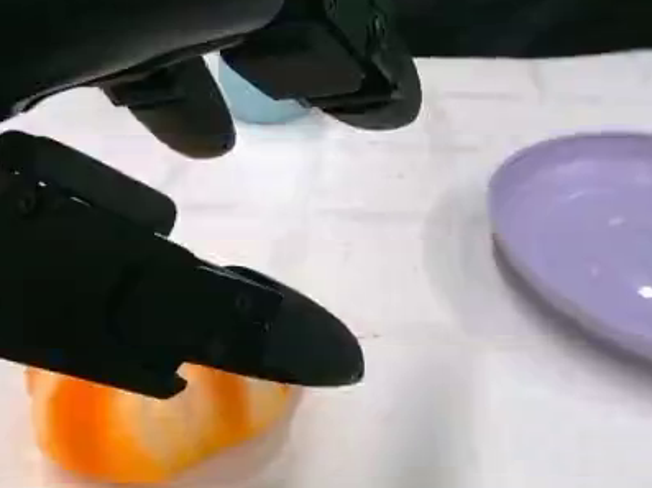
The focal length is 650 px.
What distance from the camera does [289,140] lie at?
0.47 metres

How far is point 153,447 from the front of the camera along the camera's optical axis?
0.24m

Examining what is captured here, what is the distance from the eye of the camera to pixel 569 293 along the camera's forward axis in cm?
33.2

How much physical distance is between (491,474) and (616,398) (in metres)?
0.07

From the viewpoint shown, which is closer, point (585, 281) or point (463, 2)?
point (585, 281)

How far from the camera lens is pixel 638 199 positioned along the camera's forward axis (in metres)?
0.39

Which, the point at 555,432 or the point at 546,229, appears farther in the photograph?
the point at 546,229

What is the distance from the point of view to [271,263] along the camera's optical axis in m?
0.36

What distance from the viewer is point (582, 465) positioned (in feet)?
0.84

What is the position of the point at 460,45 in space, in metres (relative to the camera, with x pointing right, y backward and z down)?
(0.167, -0.795, -0.248)

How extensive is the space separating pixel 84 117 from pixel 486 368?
1.240 feet

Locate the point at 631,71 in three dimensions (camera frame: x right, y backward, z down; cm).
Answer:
(27.7, -58.8, -15.8)

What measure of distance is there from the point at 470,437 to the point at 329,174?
21.6cm

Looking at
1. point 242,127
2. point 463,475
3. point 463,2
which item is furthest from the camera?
point 463,2

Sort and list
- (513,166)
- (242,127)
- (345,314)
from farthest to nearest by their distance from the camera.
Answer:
(242,127), (513,166), (345,314)

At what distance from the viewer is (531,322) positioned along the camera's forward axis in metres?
0.32

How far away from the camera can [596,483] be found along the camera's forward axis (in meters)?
0.25

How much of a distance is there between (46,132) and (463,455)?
39.7cm

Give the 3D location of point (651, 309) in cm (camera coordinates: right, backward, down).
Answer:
(15.8, -32.5, 3.2)

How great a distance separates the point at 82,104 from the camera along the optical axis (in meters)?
0.53

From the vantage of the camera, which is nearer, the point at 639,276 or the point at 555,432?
the point at 555,432

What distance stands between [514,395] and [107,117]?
0.38 meters

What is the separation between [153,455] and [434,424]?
111mm
